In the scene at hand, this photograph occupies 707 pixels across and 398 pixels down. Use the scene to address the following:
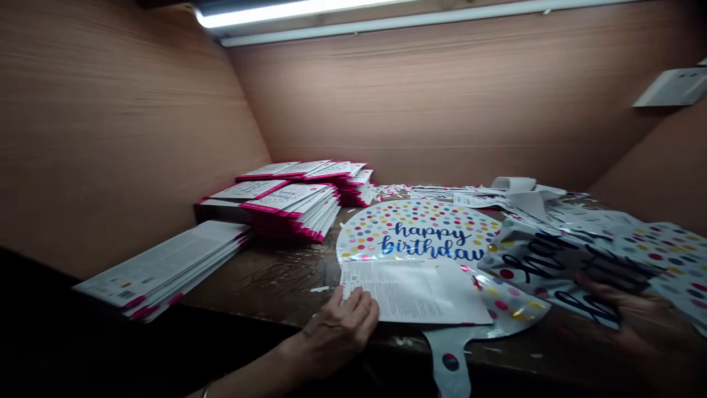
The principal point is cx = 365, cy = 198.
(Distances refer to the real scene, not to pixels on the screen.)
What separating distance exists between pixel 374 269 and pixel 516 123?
0.67 meters

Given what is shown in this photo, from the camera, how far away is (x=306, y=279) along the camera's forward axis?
1.094 ft

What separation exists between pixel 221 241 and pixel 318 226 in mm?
209

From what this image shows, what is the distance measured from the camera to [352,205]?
0.57 metres

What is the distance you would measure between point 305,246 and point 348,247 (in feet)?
0.35

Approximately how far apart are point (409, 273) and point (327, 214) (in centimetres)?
26.7

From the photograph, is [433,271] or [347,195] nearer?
[433,271]

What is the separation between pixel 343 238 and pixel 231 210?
296mm

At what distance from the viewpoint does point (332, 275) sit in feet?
1.11

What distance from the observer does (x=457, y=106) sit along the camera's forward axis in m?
0.48

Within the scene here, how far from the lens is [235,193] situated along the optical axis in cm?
46.2

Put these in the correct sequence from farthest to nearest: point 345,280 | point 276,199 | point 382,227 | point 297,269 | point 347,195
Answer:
point 347,195
point 382,227
point 276,199
point 297,269
point 345,280

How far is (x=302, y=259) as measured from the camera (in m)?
0.38

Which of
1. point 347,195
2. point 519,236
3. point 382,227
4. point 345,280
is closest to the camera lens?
point 519,236

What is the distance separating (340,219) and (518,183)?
0.58m

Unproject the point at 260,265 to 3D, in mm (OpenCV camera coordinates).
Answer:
(-222, 189, 369)

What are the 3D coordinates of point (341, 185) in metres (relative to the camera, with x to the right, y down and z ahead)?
(-0.069, -0.052, 0.519)

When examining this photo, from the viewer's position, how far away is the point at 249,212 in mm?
405

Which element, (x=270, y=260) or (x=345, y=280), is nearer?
(x=345, y=280)

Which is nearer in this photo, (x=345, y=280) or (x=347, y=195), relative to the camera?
(x=345, y=280)

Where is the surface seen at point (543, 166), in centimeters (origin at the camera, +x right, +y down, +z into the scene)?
(62.5, -14.6, 60.4)

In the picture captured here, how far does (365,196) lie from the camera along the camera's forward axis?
60.3cm

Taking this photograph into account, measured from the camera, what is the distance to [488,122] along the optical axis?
0.51 metres
